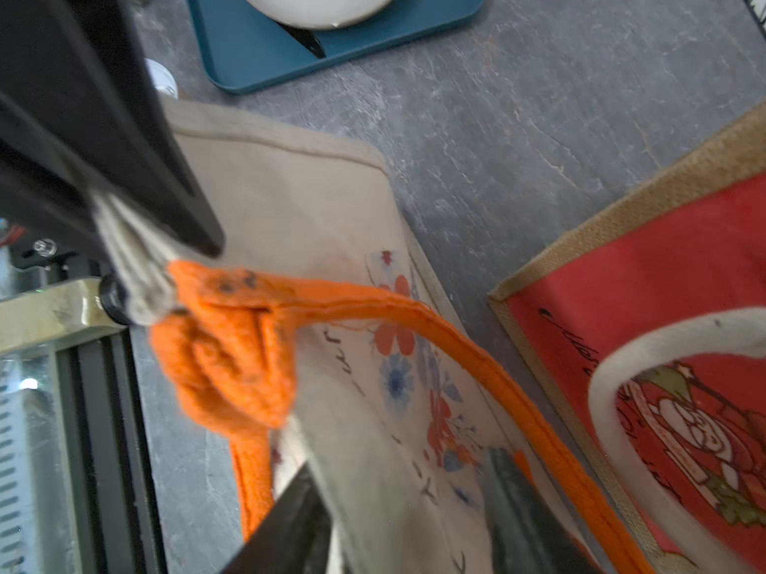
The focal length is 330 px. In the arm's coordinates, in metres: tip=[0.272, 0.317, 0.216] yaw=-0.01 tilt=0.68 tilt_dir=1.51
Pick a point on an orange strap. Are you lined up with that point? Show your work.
Orange strap: at (225, 349)
Going straight down, the gripper lands at: (401, 389)
Error right in the picture ≈ -0.038 m
Error up in the picture ≈ 0.030 m
Picture right, in the arm's axes = (cos(yaw), sin(yaw)) = (cos(-0.01), sin(-0.01)) = (1.000, -0.010)
Picture up, in the arm's axes = (-sin(yaw), cos(yaw)) = (0.010, 1.000)
Move = error right * picture right + error up * picture up = -0.038 * (1.000, -0.010) + 0.030 * (0.010, 1.000) = (-0.038, 0.030) m
Goal = tip + move = (0.272, 0.317) + (-0.038, 0.030) = (0.234, 0.347) m
Distance to move = sqrt((-0.038)^2 + 0.030^2) = 0.048 m
Lined up (within 0.02 m)? 0.048 >= 0.02, so no
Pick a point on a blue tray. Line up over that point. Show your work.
Blue tray: at (251, 54)
Going straight down, the gripper lands at: (401, 389)
Error right in the picture ≈ -0.164 m
Error up in the picture ≈ 0.317 m
Picture right, in the arm's axes = (cos(yaw), sin(yaw)) = (cos(-0.01), sin(-0.01)) = (1.000, -0.010)
Picture up, in the arm's axes = (-sin(yaw), cos(yaw)) = (0.010, 1.000)
Move = error right * picture right + error up * picture up = -0.164 * (1.000, -0.010) + 0.317 * (0.010, 1.000) = (-0.161, 0.319) m
Goal = tip + move = (0.272, 0.317) + (-0.161, 0.319) = (0.111, 0.636) m
Distance to move = sqrt((-0.161)^2 + 0.319^2) = 0.357 m
Already lined up (within 0.02 m)? 0.357 >= 0.02, so no
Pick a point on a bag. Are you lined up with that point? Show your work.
Bag: at (701, 333)
Going straight down, the gripper lands at: (401, 389)
Error right in the picture ≈ 0.098 m
Error up in the picture ≈ 0.036 m
Picture right, in the arm's axes = (cos(yaw), sin(yaw)) = (cos(-0.01), sin(-0.01)) = (1.000, -0.010)
Picture up, in the arm's axes = (-sin(yaw), cos(yaw)) = (0.010, 1.000)
Move = error right * picture right + error up * picture up = 0.098 * (1.000, -0.010) + 0.036 * (0.010, 1.000) = (0.098, 0.035) m
Goal = tip + move = (0.272, 0.317) + (0.098, 0.035) = (0.370, 0.352) m
Distance to move = sqrt(0.098^2 + 0.035^2) = 0.104 m
Lined up (within 0.02 m)? 0.104 >= 0.02, so no
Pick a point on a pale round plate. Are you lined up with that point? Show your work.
Pale round plate: at (317, 4)
Going straight down, the gripper lands at: (401, 389)
Error right in the picture ≈ -0.095 m
Error up in the picture ≈ 0.367 m
Picture right, in the arm's axes = (cos(yaw), sin(yaw)) = (cos(-0.01), sin(-0.01)) = (1.000, -0.010)
Picture up, in the arm's axes = (-sin(yaw), cos(yaw)) = (0.010, 1.000)
Move = error right * picture right + error up * picture up = -0.095 * (1.000, -0.010) + 0.367 * (0.010, 1.000) = (-0.091, 0.368) m
Goal = tip + move = (0.272, 0.317) + (-0.091, 0.368) = (0.181, 0.685) m
Distance to move = sqrt((-0.091)^2 + 0.368^2) = 0.379 m
Lined up (within 0.02 m)? 0.379 >= 0.02, so no
